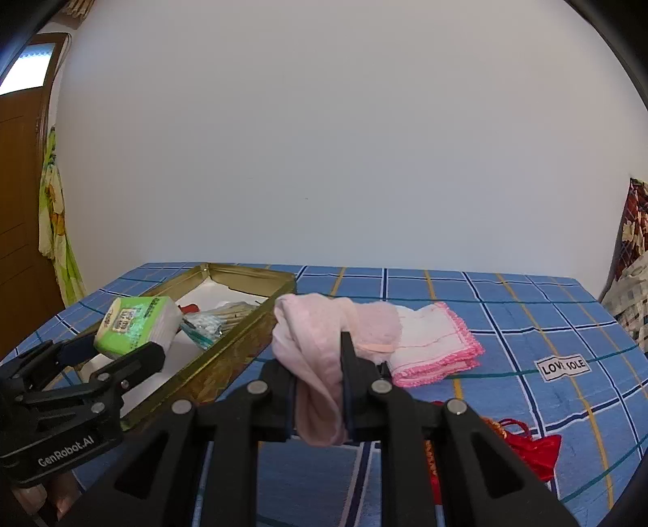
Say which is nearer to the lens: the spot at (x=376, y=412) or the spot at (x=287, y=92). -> spot at (x=376, y=412)
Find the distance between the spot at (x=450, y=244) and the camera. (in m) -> 0.374
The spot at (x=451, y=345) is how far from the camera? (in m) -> 0.188
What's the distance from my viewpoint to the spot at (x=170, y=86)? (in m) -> 0.362
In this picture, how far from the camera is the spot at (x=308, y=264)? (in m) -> 0.456
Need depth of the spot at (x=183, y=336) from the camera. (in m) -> 0.258
